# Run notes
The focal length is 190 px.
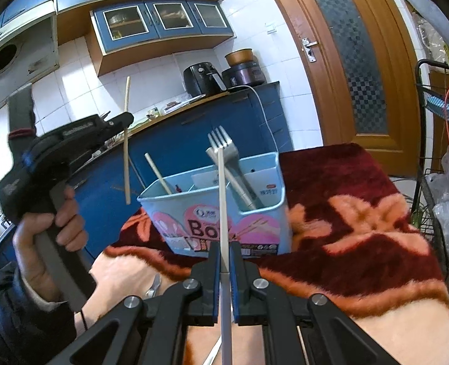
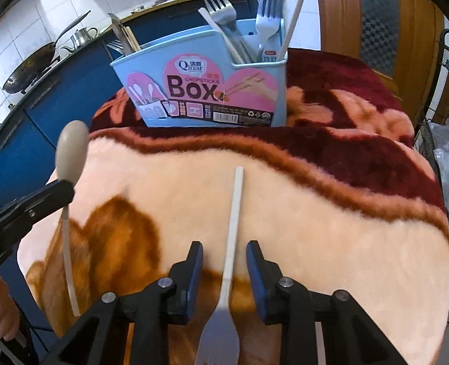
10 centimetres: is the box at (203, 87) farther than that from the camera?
Yes

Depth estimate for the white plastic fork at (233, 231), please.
12.7 centimetres

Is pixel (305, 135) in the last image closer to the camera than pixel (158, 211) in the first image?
Yes

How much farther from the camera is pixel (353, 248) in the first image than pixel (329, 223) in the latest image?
5.2 centimetres

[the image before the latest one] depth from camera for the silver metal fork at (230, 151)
23.4 centimetres

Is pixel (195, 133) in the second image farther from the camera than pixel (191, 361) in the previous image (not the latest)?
Yes

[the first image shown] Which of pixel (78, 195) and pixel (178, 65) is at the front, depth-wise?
Pixel (78, 195)

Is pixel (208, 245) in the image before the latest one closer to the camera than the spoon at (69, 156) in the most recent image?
No

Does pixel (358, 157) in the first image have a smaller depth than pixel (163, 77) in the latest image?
No

